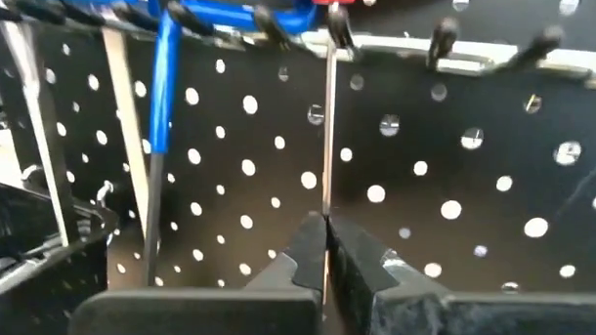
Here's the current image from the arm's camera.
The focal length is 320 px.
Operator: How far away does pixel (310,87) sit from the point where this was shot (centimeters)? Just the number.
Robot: 10.8
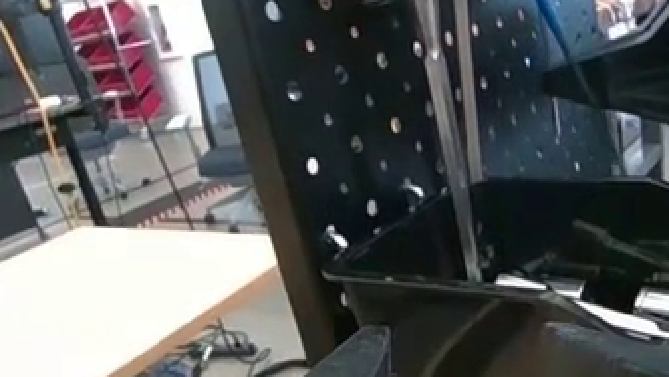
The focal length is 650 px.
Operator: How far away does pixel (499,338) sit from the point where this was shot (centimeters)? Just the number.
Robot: 17.5
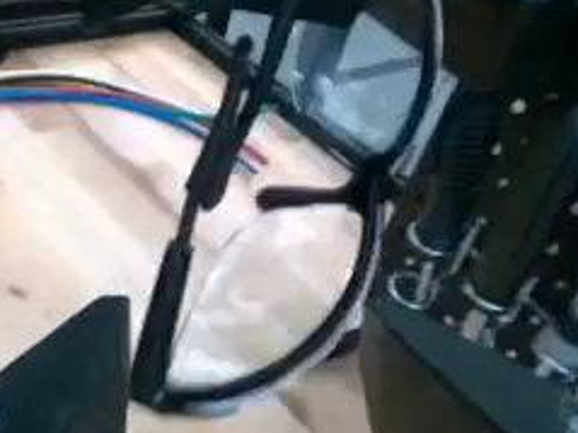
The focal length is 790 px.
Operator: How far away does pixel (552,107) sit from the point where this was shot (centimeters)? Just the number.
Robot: 33.0
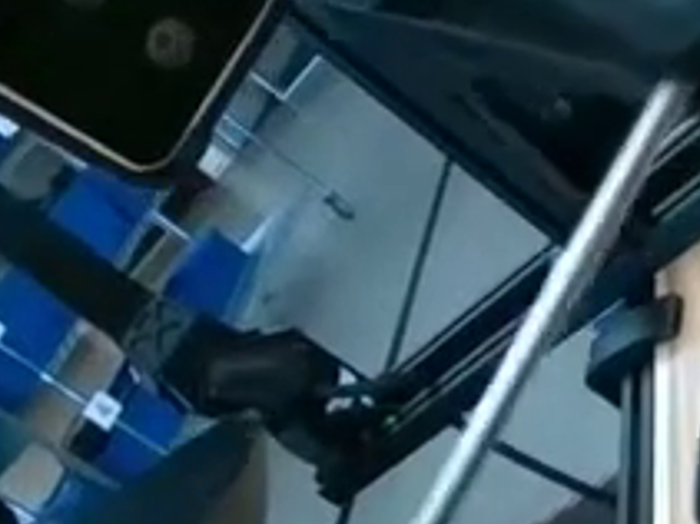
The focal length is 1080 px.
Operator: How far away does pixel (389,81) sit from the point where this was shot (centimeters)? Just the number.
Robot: 50.7
